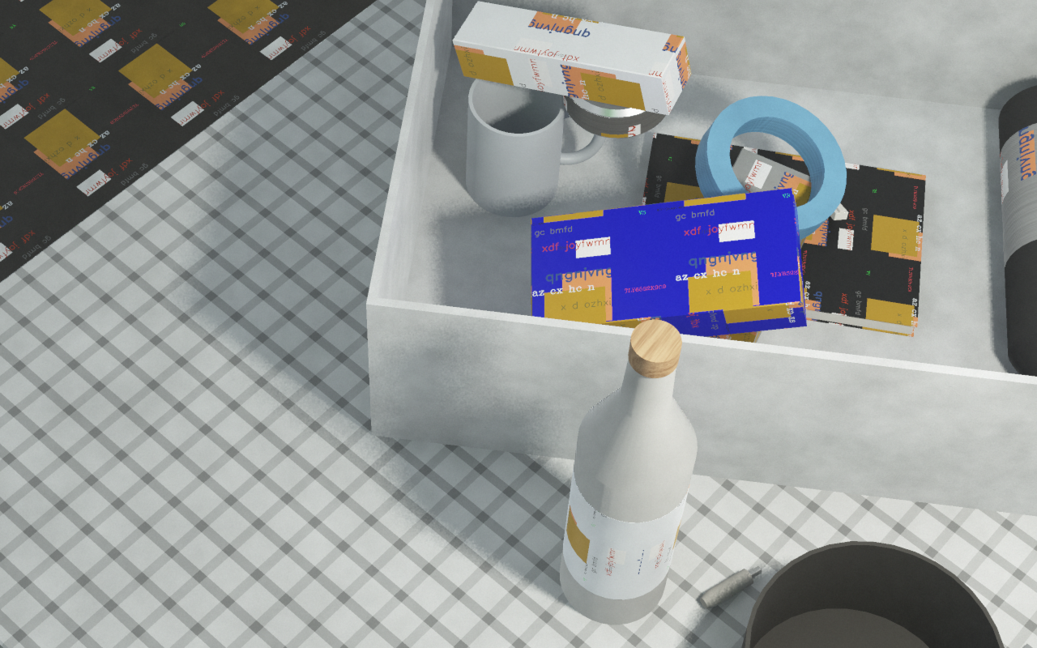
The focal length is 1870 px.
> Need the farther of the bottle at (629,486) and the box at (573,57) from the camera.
box
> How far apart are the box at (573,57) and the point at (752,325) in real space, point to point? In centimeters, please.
24
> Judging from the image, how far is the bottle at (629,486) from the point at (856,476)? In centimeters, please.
27
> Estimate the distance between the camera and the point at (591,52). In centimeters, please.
137
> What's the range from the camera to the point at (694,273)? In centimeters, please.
131
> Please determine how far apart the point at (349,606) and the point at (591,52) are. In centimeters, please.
44
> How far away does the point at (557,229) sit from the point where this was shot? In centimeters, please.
135
